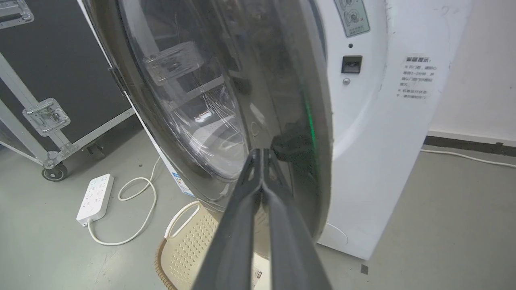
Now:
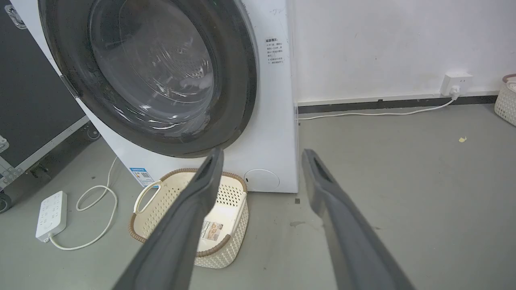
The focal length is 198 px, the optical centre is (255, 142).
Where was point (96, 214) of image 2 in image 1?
[134, 210]
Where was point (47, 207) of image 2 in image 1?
[93, 188]
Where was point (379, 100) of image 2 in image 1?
[498, 143]
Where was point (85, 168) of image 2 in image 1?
[136, 153]
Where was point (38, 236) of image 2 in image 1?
[78, 219]
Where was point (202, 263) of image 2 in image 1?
out of view
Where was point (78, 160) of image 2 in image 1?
[132, 143]
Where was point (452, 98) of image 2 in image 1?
out of view
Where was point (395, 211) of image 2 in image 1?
out of view
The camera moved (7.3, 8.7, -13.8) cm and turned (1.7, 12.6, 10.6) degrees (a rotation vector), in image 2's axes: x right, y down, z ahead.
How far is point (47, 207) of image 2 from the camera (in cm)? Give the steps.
In image 1: (93, 188)
Lens distortion: too large to triangulate
Depth by eye: about 79.8 cm
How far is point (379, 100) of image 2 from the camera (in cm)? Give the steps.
In image 1: (498, 143)
Lens distortion: too large to triangulate
Depth by eye: about 92.6 cm
